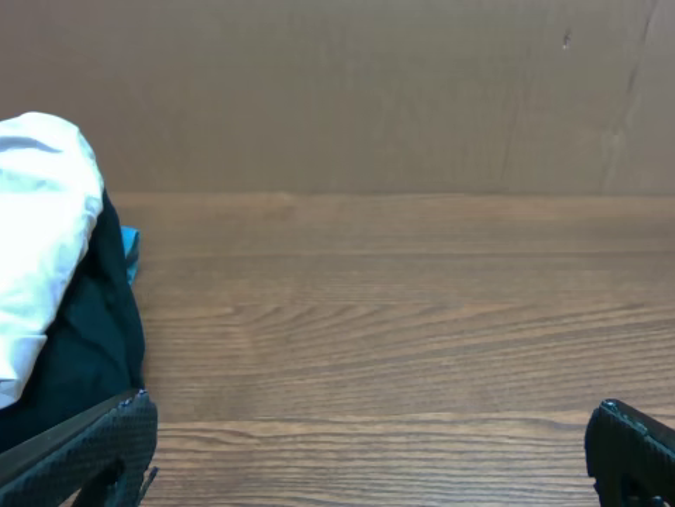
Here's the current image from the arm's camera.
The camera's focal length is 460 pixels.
The distance from the camera to the surface at (201, 337) comes out to 15 inches.
Of the brown wall at (388, 92) and the surface at (125, 479), nearest the camera position is the surface at (125, 479).
The range from the camera to the surface at (386, 485) is 10 inches.
